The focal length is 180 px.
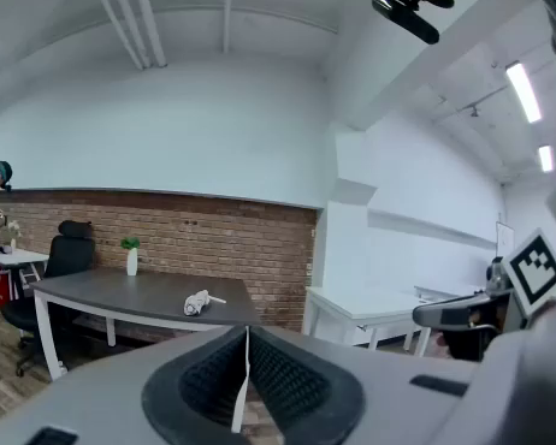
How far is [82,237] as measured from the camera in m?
0.98

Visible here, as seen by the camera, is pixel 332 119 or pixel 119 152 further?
pixel 332 119

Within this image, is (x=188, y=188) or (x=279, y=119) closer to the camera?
(x=188, y=188)

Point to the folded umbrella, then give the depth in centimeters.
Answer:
(199,303), 64.9 centimeters

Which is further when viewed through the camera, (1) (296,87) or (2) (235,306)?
(1) (296,87)

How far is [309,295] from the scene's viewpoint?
4.379ft

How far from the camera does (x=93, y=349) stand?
0.86m

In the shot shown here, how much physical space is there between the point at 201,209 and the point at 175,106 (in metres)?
1.00

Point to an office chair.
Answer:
(59, 260)

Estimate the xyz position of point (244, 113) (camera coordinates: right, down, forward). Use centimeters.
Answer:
(-26.8, -98.7, 150.3)

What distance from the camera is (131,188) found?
3.799ft

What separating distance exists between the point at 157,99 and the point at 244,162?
106.8 centimetres

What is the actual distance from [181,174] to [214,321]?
1.14 metres

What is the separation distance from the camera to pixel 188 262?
1346mm

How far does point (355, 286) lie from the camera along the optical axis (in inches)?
60.56

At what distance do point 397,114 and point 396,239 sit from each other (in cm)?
167.0

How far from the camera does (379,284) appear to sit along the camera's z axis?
1837 millimetres

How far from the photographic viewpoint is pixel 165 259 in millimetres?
1293

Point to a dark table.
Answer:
[126, 286]

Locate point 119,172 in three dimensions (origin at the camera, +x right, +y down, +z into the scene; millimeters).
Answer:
(-1275, -446, 1138)
